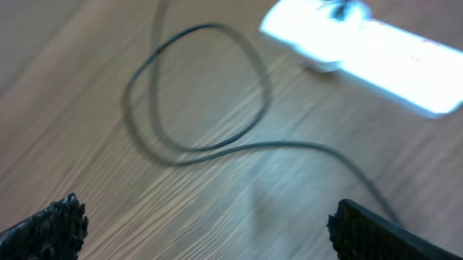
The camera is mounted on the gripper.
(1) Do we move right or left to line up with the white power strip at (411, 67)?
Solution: right
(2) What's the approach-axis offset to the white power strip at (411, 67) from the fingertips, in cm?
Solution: 17.3
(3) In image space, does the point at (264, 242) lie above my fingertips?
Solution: no
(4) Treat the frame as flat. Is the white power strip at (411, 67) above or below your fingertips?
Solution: above
